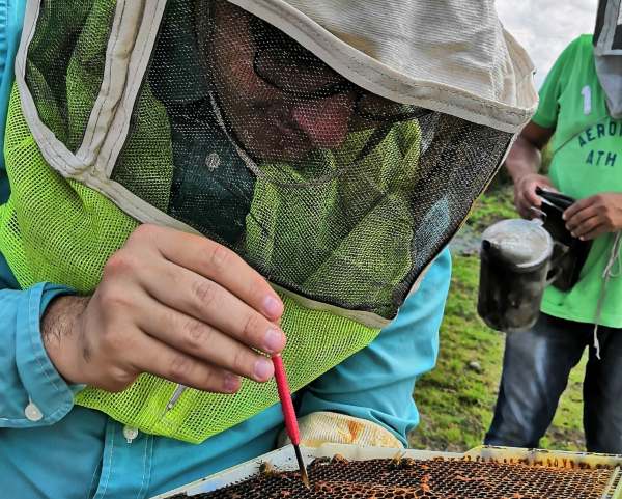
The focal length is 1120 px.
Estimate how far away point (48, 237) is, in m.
0.841
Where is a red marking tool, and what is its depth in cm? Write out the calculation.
Pixel: (289, 414)
Edges: (275, 355), (307, 488)
Span in pixels = √((307 - 275)² + (488 - 355)²) = 137 px
Actual span ≈ 9.9 cm
Depth = focal length × actual span / span in pixels = 1120 × 9.9 / 137 = 80.9 cm
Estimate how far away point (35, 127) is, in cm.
82.4
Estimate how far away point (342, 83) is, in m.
0.743
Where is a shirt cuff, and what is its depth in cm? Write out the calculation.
Pixel: (38, 362)
Edges: (33, 286), (45, 425)
Span in pixels = √((45 - 33)² + (425 - 286)²) = 140 px
Actual span ≈ 10.1 cm
Depth = focal length × actual span / span in pixels = 1120 × 10.1 / 140 = 80.8 cm
